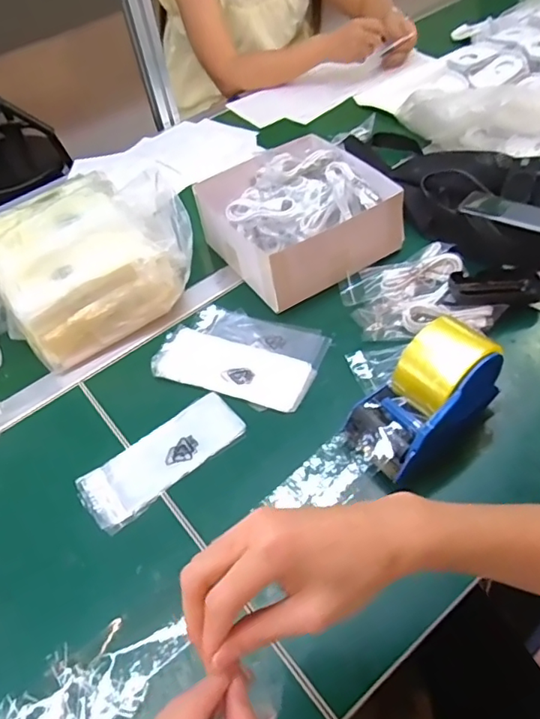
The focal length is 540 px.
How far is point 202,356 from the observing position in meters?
0.636

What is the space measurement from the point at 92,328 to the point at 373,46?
0.803 m

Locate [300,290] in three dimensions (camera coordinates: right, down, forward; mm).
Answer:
(38, -85, 663)

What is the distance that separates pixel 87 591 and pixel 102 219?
417mm

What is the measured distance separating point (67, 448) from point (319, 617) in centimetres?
38.4

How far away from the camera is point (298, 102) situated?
3.643 ft

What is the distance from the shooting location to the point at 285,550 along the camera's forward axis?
288 mm

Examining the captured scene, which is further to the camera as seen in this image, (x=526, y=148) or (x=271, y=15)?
(x=271, y=15)

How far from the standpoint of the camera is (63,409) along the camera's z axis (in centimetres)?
62.7

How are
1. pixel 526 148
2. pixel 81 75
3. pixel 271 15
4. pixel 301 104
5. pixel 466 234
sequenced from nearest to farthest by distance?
pixel 466 234, pixel 526 148, pixel 301 104, pixel 271 15, pixel 81 75

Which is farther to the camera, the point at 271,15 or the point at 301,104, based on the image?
the point at 271,15

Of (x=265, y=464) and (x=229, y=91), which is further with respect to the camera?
(x=229, y=91)

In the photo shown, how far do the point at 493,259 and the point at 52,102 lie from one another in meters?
1.705

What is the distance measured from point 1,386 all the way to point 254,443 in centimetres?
35.3

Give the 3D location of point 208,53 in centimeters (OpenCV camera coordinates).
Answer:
(-13.1, -65.6, 115.0)

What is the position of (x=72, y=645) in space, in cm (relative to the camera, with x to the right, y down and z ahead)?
(-16.7, 24.2, 45.5)

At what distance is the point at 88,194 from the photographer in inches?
26.81

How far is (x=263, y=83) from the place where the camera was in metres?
1.124

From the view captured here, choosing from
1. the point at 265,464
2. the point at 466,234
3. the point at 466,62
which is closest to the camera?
the point at 265,464

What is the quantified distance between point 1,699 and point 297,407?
36.2 centimetres

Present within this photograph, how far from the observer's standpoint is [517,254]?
0.671 m

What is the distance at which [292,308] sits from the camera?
2.245 ft

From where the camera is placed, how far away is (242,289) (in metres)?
0.713
